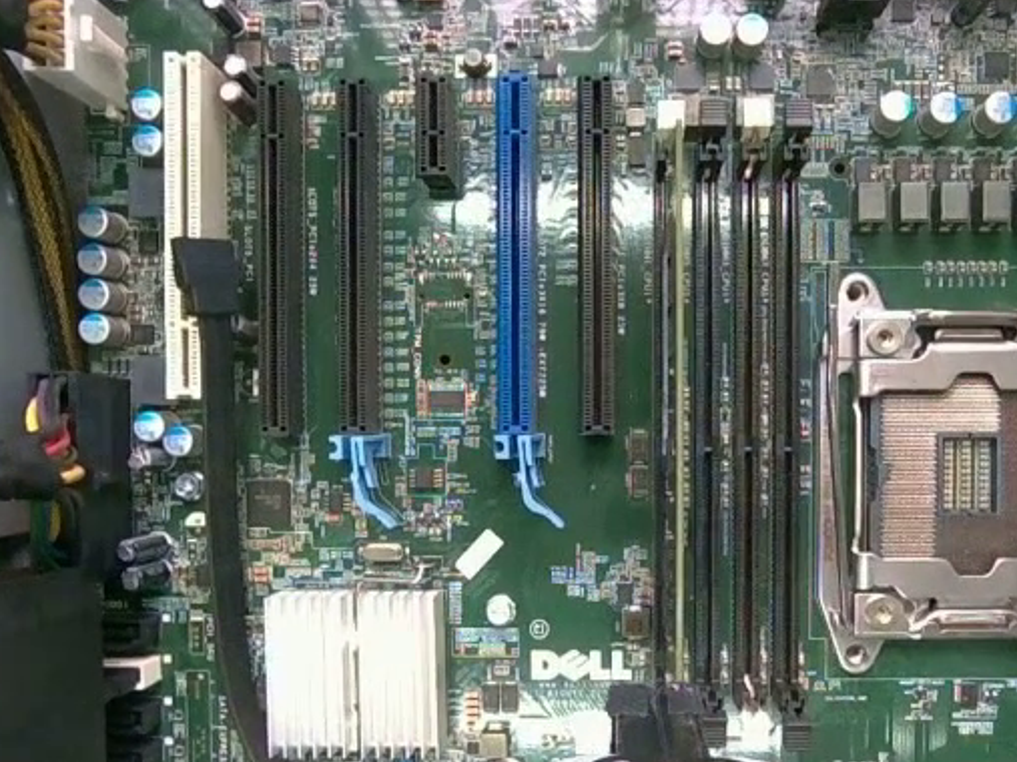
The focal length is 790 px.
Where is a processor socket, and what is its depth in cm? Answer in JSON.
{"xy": [965, 424], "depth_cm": 20.1}
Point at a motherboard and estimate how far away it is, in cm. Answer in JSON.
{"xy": [650, 179], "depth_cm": 20.4}
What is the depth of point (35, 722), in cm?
16.4
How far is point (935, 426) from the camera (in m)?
0.20
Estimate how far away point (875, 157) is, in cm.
20.3
